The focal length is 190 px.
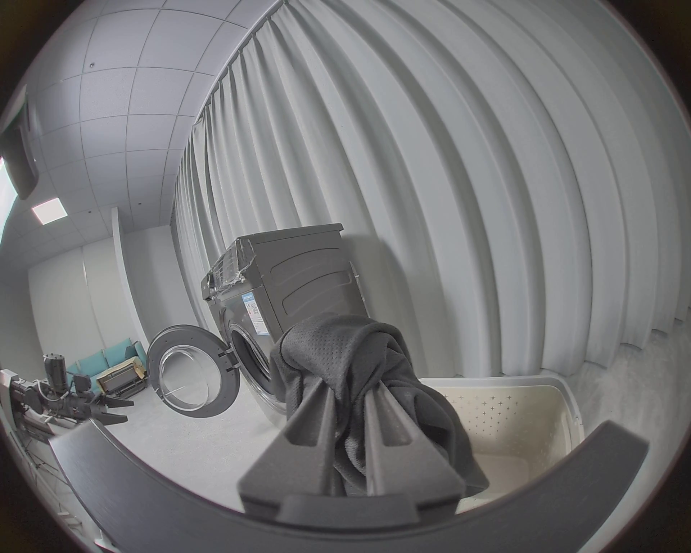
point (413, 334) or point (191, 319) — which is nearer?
point (413, 334)

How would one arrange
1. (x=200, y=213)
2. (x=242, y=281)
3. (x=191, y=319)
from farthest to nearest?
1. (x=191, y=319)
2. (x=200, y=213)
3. (x=242, y=281)

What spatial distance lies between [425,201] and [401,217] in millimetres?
114

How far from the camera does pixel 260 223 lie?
1.112 m

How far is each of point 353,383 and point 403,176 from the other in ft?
2.495

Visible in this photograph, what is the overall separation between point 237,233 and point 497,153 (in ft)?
5.265

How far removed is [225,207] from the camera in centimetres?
137.8

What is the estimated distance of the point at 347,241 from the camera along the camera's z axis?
782 millimetres

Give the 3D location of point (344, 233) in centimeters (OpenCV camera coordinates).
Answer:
(-0.8, -17.8, 78.1)

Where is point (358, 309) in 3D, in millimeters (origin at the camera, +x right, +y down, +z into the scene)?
(44, 124, 677)

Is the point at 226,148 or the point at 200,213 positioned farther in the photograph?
the point at 200,213

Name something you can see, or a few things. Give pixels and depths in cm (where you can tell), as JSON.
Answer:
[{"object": "garment", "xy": [346, 360], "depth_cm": 7.6}, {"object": "basket", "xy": [518, 410]}]

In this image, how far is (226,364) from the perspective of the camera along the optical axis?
688 millimetres

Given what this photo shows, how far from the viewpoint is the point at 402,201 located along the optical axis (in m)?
0.663

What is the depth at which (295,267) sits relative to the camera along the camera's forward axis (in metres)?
0.497

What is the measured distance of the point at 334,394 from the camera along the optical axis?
73 mm

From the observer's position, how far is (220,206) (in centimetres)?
140.8

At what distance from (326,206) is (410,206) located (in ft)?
1.389
